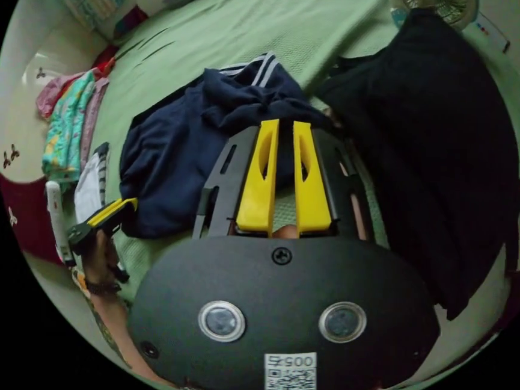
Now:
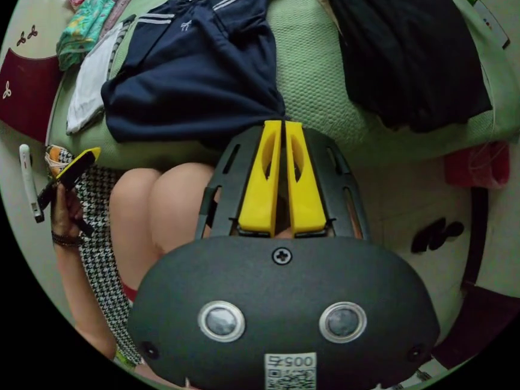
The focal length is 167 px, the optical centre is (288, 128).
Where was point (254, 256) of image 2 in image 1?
on the gripper
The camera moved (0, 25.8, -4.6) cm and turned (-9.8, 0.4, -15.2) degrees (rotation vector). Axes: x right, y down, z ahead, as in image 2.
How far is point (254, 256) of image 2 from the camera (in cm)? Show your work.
In image 1: it moves with the camera, so can't triangulate
Depth by eye ≈ 4.4 cm
